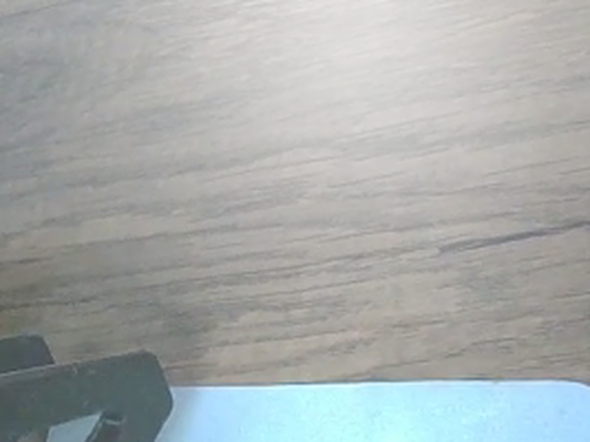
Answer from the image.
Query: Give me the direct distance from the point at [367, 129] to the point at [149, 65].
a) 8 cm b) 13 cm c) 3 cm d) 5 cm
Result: a) 8 cm
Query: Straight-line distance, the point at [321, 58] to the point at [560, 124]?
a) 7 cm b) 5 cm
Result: a) 7 cm
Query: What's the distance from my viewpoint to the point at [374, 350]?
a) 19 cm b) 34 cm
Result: a) 19 cm
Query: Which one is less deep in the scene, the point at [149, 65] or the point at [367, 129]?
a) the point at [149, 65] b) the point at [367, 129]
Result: b) the point at [367, 129]
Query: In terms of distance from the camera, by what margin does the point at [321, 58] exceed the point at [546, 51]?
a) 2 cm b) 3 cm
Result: b) 3 cm
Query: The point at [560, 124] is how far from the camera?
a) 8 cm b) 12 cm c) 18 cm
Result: c) 18 cm
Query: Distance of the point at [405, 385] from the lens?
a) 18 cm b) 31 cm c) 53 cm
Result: a) 18 cm
